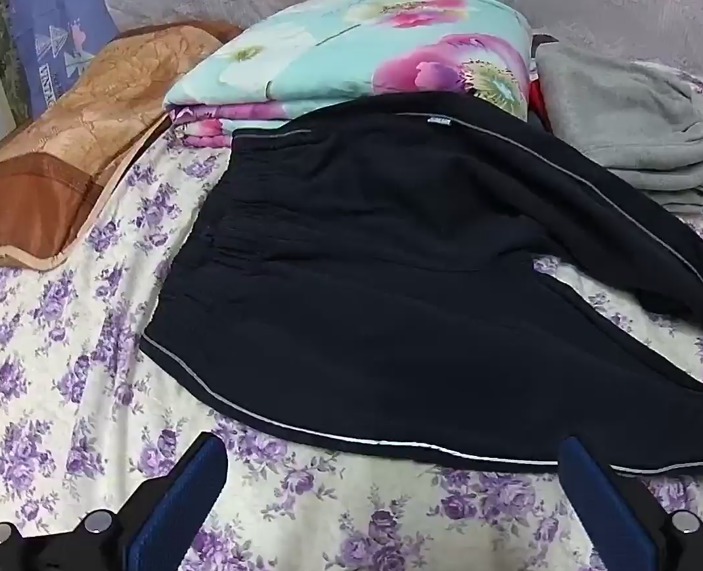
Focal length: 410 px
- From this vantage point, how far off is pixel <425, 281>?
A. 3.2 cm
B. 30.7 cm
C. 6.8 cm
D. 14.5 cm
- B. 30.7 cm
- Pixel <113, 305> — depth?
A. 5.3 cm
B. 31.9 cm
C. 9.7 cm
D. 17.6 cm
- B. 31.9 cm
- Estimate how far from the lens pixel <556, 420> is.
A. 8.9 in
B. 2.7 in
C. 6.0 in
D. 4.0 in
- A. 8.9 in
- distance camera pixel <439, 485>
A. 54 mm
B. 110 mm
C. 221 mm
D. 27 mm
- C. 221 mm
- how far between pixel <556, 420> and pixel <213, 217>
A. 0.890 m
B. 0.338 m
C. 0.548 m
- B. 0.338 m
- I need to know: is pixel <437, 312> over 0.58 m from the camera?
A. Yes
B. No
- B. No
